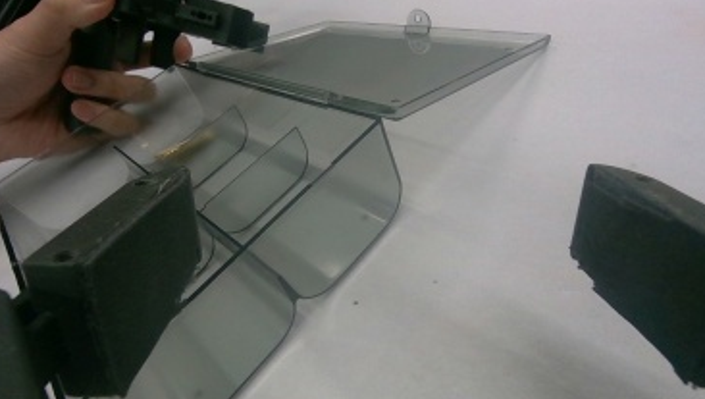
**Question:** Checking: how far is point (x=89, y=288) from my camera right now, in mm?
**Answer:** About 61 millimetres.

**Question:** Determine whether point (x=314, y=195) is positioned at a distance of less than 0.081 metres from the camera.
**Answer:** Nope.

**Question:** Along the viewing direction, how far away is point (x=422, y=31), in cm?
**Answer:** About 27.5 centimetres.

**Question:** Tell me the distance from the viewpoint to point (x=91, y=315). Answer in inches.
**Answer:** About 2.5 inches.

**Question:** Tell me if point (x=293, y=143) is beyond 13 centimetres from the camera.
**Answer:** Yep.

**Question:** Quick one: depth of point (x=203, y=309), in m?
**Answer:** About 0.121 metres.

